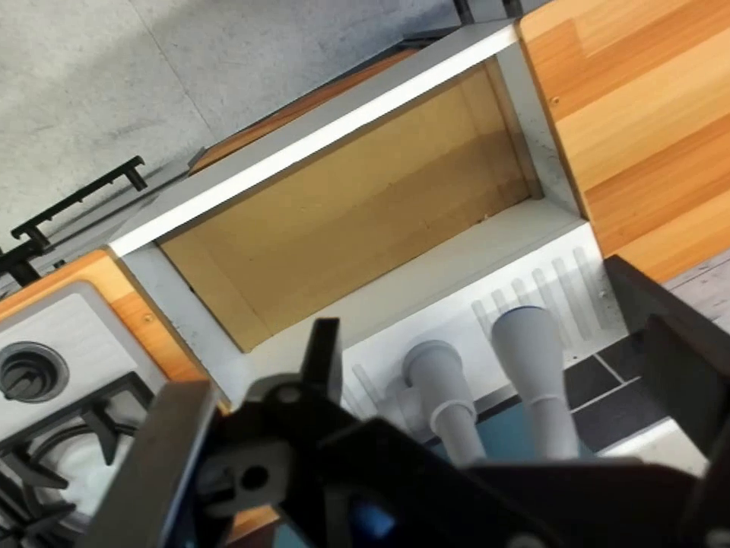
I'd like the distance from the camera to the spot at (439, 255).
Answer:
52.0 cm.
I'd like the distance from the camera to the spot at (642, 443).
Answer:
38.4 cm.
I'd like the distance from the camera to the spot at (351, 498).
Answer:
9.5 cm.
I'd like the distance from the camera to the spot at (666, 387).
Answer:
14.3 cm.
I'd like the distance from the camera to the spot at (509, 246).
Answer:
46.5 cm.
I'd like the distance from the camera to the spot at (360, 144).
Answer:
48.1 cm.
